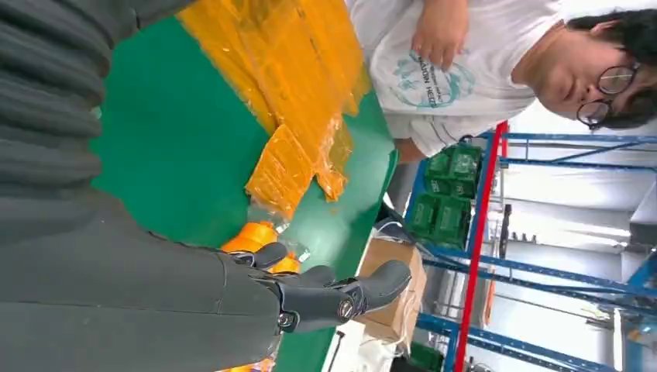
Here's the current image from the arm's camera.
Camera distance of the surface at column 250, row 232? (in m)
Around 0.442 m
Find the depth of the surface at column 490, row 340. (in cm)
Around 212.2 cm
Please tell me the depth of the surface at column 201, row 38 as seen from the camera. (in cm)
Around 38.7 cm
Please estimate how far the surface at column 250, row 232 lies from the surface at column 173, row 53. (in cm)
Around 22.9 cm
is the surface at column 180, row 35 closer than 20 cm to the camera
Nope
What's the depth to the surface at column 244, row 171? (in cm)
Around 47.0 cm
